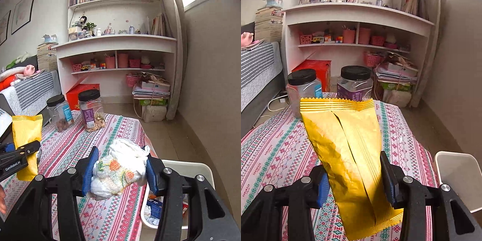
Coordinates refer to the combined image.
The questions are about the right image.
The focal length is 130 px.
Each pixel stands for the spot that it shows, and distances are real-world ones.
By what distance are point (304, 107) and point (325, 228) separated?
0.782ft

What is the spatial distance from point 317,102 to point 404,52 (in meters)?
1.13

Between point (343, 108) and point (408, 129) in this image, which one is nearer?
point (343, 108)

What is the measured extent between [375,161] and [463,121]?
809 millimetres

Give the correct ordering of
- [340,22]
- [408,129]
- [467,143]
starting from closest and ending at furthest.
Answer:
[408,129], [467,143], [340,22]

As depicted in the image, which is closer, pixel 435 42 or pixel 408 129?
pixel 408 129

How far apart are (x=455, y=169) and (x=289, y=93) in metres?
0.68

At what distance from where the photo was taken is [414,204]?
5.3 cm

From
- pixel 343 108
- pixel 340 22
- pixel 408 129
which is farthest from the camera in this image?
pixel 340 22

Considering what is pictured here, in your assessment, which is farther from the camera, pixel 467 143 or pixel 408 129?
pixel 467 143

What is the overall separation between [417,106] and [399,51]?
0.49m

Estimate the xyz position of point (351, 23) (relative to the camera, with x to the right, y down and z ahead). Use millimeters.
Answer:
(-72, -799, 839)

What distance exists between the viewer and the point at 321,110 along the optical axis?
0.10 meters

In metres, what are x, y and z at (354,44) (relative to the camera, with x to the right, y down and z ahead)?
(-0.049, -0.624, 0.922)

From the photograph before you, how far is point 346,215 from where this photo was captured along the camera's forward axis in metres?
0.08

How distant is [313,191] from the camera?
0.227 feet

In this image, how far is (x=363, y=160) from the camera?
0.09 m

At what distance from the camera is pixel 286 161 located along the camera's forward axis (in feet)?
0.93

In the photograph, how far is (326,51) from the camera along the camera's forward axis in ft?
3.47

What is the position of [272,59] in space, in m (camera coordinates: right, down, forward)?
(-0.697, -0.485, 0.756)

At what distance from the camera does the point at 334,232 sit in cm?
17.6

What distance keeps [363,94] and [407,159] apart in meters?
0.23

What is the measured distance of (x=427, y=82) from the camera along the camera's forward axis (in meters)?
0.97
